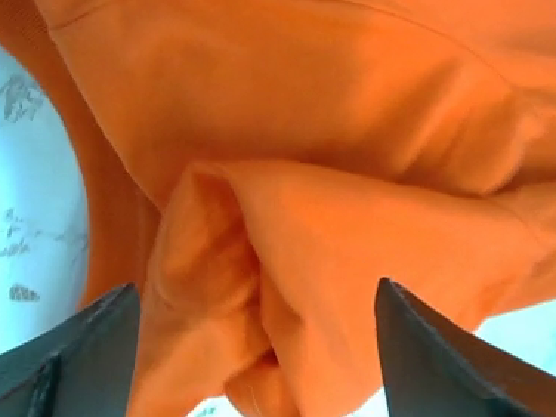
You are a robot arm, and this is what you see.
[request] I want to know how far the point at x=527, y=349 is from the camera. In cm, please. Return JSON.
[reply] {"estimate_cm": 34.7}
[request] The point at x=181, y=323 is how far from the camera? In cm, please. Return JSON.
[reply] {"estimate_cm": 18.1}
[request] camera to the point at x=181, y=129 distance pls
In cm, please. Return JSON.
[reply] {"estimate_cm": 18.1}
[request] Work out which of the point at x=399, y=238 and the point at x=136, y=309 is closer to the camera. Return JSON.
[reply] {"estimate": "point at x=136, y=309"}
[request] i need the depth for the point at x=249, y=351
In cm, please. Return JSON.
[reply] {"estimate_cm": 20.1}
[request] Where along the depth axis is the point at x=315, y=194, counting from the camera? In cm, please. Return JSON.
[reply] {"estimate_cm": 18.5}
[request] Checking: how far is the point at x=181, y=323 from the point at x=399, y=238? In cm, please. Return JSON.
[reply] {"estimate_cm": 8.6}
